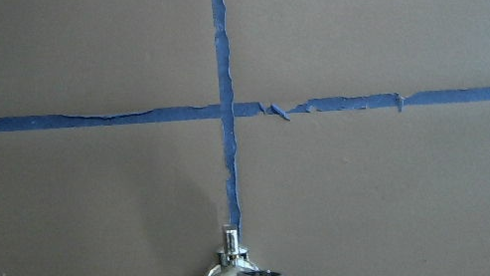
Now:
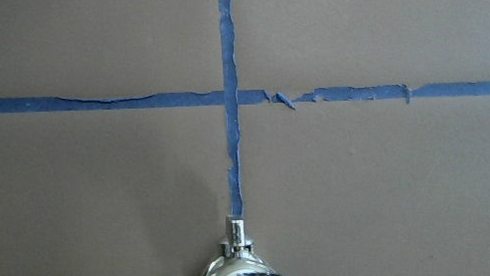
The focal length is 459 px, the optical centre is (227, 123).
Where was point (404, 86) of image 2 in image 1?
[396, 94]
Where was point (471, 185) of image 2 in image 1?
[463, 190]
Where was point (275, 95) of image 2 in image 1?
[270, 107]
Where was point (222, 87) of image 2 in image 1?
[218, 100]
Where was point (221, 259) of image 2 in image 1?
[218, 267]
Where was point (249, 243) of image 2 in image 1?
[244, 251]
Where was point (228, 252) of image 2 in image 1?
[224, 260]
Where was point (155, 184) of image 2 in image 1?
[156, 196]
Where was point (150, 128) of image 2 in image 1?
[150, 142]
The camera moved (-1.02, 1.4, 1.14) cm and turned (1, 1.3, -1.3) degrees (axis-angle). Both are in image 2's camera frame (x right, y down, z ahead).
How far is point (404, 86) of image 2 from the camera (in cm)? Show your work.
In image 1: (396, 94)
Lens distortion: small
Corrected for the turn = (396, 94) rotated by (-1, -1.3, 1.3) degrees = (385, 106)
Disparity in y = 106 − 86 = 20 px
Pixels from centre = 106 − 123 = -17 px
Depth = (focal length × move down − pixels from centre × move ahead) ÷ disparity = (459 × 1.4 − (-17) × 1.14) ÷ 20 = (642.6 − (-19.38)) ÷ 20 = 661.98 ÷ 20 = 33.1 cm
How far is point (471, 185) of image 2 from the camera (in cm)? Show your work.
In image 1: (463, 190)
Lens distortion: small
Corrected for the turn = (463, 190) rotated by (-1, -1.3, 1.3) degrees = (449, 203)
Disparity in x = 449 − 471 = -22 px
Pixels from centre = 449 − 227 = 222 px
Depth = (focal length × move right − pixels from centre × move ahead) ÷ disparity = (459 × (-1.02) − 222 × 1.14) ÷ (-22) = (-468.18 − 253.08) ÷ (-22) = -721.26 ÷ (-22) = 32.8 cm
